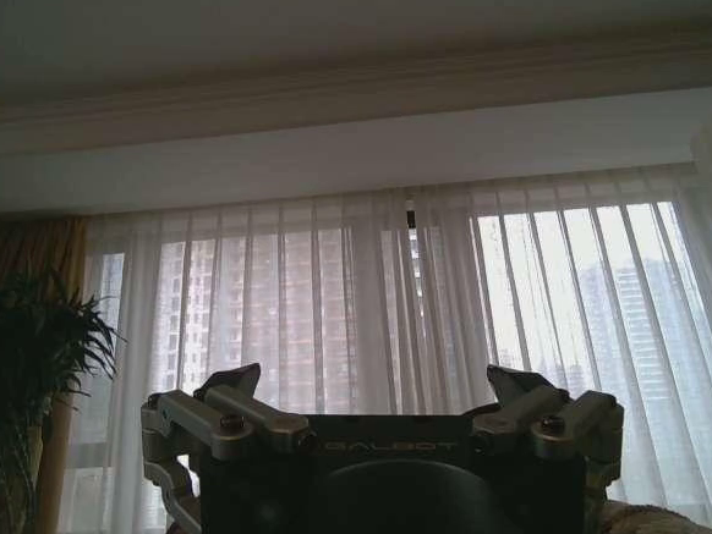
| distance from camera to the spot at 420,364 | 8.2 feet |
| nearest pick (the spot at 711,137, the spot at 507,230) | the spot at 711,137 |
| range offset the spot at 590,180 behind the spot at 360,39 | 2.9 feet |
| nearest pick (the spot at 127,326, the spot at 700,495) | the spot at 700,495 |
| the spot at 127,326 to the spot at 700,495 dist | 9.9 feet |
